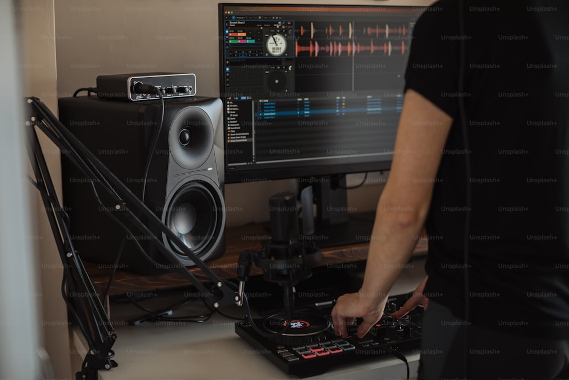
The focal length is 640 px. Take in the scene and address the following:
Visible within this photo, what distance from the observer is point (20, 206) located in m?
0.33

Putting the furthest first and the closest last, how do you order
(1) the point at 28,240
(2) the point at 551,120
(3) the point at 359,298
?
(3) the point at 359,298 > (2) the point at 551,120 > (1) the point at 28,240

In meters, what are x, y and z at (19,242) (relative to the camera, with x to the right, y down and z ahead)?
(-0.14, 0.03, 0.33)

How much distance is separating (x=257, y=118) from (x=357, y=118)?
0.93 ft

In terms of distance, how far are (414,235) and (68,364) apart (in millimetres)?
858

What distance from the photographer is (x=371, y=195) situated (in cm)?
197

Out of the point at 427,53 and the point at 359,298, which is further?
the point at 359,298

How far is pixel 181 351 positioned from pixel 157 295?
0.37 meters

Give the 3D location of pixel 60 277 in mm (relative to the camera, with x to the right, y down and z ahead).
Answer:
(-468, 182, 1331)

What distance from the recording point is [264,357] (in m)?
1.24

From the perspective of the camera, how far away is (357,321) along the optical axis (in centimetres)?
132

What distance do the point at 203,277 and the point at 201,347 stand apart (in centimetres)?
32

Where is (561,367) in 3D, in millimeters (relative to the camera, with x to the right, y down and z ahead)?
(370, 237, 853)

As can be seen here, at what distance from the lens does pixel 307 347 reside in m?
1.19

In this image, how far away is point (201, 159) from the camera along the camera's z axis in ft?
4.29

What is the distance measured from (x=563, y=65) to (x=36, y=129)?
1.00 metres

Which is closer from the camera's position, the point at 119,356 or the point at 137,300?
the point at 119,356

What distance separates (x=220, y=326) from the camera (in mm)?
1421

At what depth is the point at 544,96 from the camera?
80cm

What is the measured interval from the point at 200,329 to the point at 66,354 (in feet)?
0.94

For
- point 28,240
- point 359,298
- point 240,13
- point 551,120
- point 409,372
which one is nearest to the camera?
point 28,240

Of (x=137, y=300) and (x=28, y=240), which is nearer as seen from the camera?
(x=28, y=240)

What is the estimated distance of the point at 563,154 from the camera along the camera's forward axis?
0.82 meters
